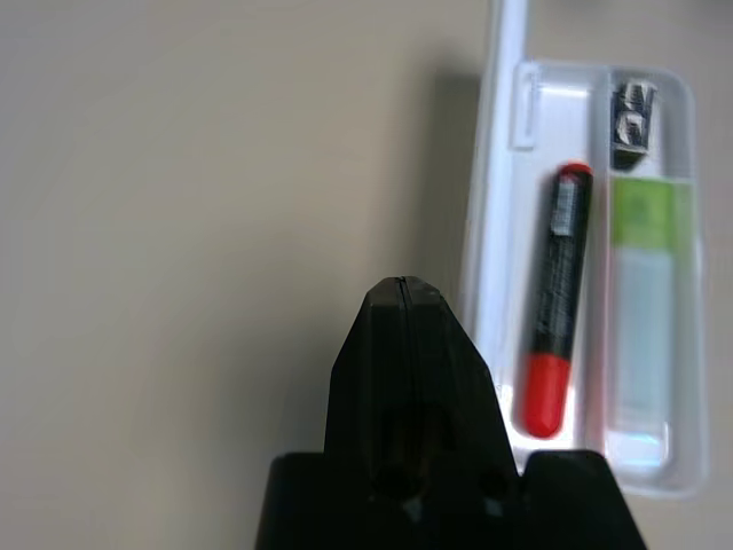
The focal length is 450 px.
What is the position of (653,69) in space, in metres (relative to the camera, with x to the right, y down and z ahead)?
(0.154, -0.112, 0.242)

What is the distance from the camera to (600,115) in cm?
23.1

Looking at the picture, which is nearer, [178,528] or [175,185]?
[178,528]

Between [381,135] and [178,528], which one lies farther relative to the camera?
[381,135]

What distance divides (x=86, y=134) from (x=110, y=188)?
1.51 inches

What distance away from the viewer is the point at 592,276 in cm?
20.3

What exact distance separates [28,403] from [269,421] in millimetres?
110

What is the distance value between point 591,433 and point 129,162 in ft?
0.838

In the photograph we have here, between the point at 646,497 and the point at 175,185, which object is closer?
the point at 646,497

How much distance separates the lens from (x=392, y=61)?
0.820 feet

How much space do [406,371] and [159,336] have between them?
0.164 m

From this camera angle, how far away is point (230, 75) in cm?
25.1

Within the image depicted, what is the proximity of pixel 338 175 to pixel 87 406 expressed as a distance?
0.515 ft

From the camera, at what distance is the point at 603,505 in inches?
2.23

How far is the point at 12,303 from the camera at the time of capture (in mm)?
215

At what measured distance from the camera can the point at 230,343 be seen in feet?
0.673

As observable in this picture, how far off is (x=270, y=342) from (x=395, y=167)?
10.5 centimetres

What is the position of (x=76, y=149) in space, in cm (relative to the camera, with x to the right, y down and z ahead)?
(-15.6, -6.8, 24.0)

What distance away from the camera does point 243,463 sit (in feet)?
0.622

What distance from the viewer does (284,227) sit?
0.221 m

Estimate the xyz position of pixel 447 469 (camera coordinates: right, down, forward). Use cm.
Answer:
(1.1, 2.6, 6.1)
